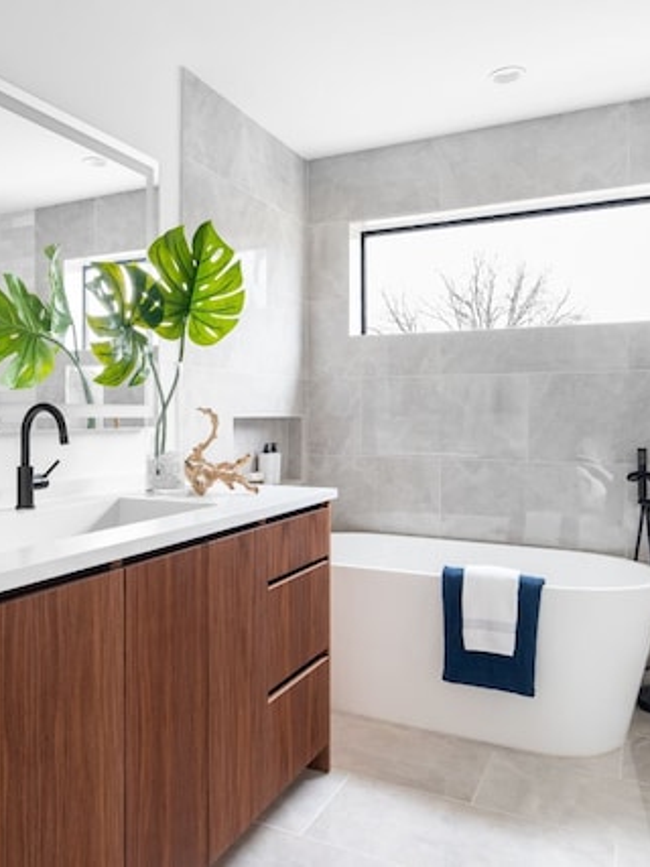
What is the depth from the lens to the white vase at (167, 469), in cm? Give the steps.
Opposite edges: (167, 451), (166, 492)
Actual size parallel to the image plane ≈ 12.4 cm
Apparent size = sqrt((167 - 166)^2 + (492 - 451)^2) = 41 px
Focal length ≈ 760 px
Depth = focal length * actual size / apparent size = 760 * 12.4 / 41 = 229.9 cm
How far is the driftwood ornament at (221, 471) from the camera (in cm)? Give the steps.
Opposite edges: (201, 407), (201, 496)
Actual size parallel to the image plane ≈ 27.1 cm
Apparent size = 496 - 407 = 89 px
Depth = focal length * actual size / apparent size = 760 * 27.1 / 89 = 231.4 cm
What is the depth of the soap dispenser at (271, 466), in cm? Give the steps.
Opposite edges: (270, 441), (270, 484)
Actual size parallel to the image plane ≈ 19.7 cm
Apparent size = 484 - 441 = 43 px
Depth = focal length * actual size / apparent size = 760 * 19.7 / 43 = 348.2 cm
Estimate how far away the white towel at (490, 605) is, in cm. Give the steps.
Opposite edges: (491, 566), (486, 653)
Actual size parallel to the image plane ≈ 29.3 cm
Apparent size = sqrt((491 - 486)^2 + (653 - 566)^2) = 87 px
Depth = focal length * actual size / apparent size = 760 * 29.3 / 87 = 256.0 cm
